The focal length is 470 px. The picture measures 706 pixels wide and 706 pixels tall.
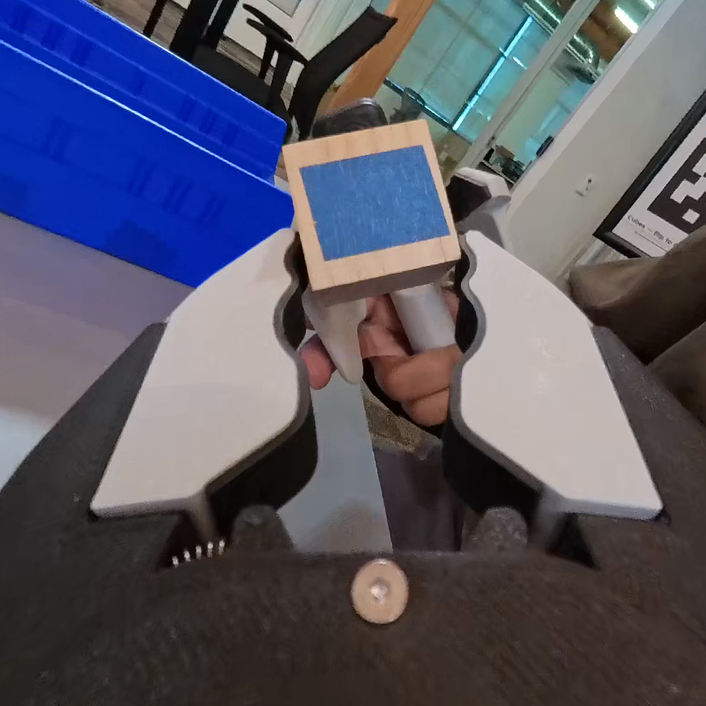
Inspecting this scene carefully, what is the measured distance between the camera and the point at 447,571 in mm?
56

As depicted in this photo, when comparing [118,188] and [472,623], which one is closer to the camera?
[472,623]

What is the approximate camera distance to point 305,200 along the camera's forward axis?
114 mm

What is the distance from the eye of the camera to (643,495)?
0.065 metres

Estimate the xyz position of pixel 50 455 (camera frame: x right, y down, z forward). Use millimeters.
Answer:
(-43, 13, 75)

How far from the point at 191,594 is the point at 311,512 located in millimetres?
221

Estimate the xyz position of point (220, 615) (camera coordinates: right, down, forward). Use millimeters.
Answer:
(-13, 26, 55)

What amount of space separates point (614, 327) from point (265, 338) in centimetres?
38.4

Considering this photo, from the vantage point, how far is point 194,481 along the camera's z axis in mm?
70

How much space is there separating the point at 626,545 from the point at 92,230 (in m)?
0.338

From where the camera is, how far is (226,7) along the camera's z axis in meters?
2.172

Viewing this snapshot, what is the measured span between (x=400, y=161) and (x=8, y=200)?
0.940 feet

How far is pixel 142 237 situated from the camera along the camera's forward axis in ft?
1.041

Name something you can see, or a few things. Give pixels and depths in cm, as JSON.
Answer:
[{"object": "wooden cube", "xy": [376, 215], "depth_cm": 11.4}, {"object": "blue bin", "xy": [7, 96], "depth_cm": 24.7}]

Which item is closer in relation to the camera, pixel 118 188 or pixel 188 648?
pixel 188 648

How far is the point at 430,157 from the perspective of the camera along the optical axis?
0.375 ft

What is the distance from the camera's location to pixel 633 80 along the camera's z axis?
2.491m
